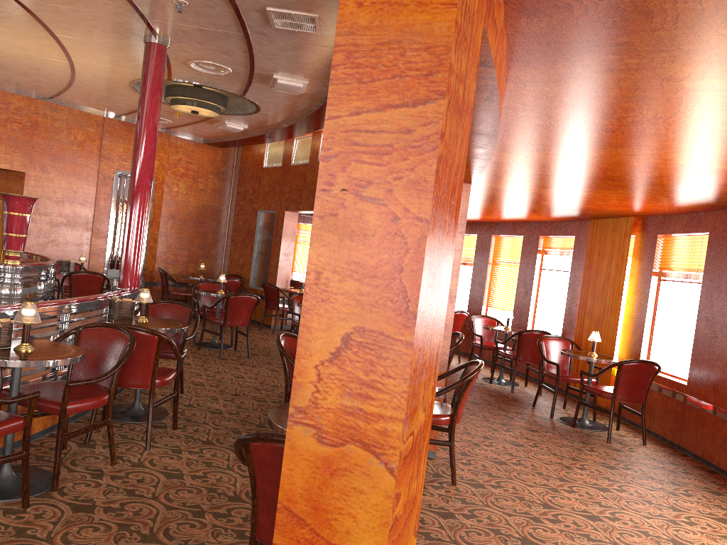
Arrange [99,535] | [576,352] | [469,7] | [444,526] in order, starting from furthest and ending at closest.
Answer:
1. [576,352]
2. [444,526]
3. [99,535]
4. [469,7]

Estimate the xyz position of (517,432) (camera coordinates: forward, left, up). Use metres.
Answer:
(5.80, -1.42, -1.39)

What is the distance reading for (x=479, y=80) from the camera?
6.91 ft

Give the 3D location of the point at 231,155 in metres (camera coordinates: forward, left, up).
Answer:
(12.22, 2.56, 2.45)

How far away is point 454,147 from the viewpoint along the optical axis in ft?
4.82

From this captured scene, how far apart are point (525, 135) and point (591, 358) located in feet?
10.6

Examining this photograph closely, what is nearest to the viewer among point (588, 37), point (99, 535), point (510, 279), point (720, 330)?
point (588, 37)

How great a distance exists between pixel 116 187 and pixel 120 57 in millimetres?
4073

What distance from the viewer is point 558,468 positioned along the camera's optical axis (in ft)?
15.9

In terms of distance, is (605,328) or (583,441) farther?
(605,328)

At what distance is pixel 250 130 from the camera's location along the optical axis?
33.0 feet

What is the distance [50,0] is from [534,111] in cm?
429

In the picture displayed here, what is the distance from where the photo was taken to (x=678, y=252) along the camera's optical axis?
6.32 m

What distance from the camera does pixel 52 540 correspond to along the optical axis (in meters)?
2.79

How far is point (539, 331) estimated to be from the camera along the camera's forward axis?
7.66 metres

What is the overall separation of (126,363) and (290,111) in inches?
200

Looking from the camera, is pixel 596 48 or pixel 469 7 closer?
pixel 469 7

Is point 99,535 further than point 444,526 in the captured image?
No

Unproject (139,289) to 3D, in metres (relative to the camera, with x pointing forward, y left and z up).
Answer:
(5.99, 2.13, -0.08)

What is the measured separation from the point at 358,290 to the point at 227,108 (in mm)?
8163

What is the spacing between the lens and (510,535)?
347cm

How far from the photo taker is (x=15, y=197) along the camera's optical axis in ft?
21.9

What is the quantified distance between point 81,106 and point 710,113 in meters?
9.34
